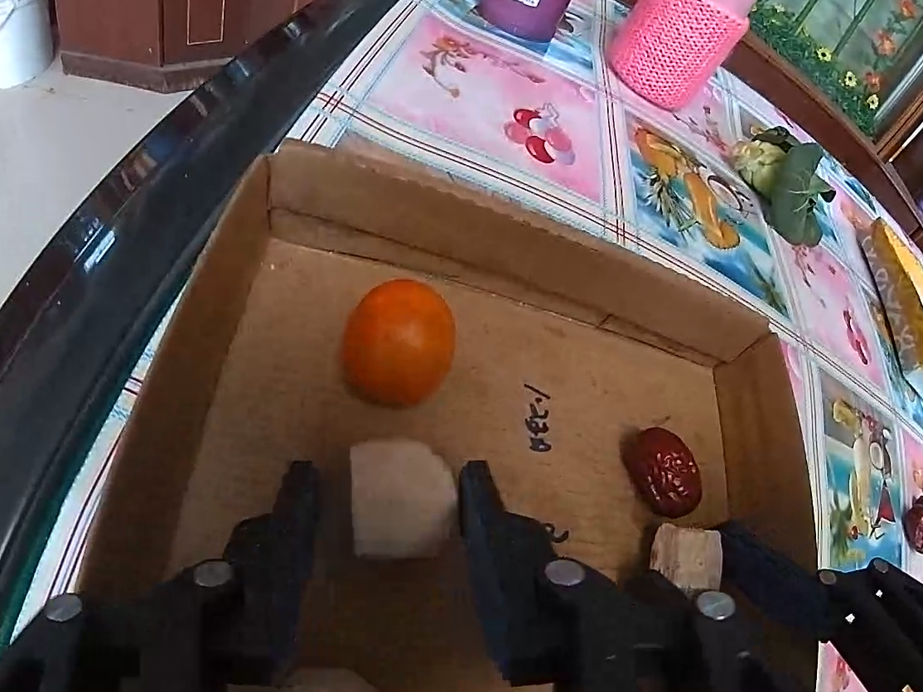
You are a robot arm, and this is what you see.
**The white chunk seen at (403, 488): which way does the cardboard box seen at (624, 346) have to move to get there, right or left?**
Left.

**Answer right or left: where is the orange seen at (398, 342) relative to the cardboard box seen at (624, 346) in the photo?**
Left.

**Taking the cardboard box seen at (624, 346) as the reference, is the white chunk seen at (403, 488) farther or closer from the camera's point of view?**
Closer.

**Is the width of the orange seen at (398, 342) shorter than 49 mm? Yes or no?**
Yes.

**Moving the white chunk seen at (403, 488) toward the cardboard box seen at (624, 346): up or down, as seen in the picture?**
Up.

